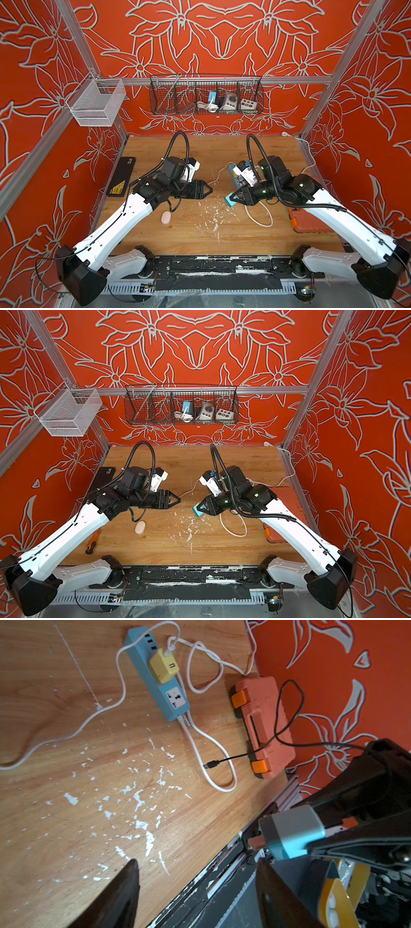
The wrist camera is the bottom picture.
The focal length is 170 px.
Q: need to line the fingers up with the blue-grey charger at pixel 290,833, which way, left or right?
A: Right.
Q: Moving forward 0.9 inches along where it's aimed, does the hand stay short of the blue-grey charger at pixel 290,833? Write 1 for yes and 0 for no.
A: 1
